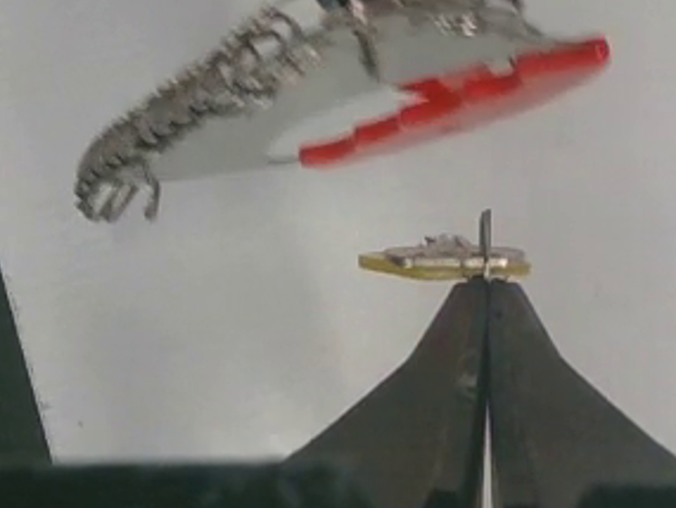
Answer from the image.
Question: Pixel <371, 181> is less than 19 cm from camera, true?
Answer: No.

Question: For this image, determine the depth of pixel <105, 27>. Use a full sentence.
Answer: The distance from the camera to pixel <105, 27> comes out to 36.9 cm.

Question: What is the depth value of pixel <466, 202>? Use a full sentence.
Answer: From where the picture was taken, pixel <466, 202> is about 38.8 cm away.

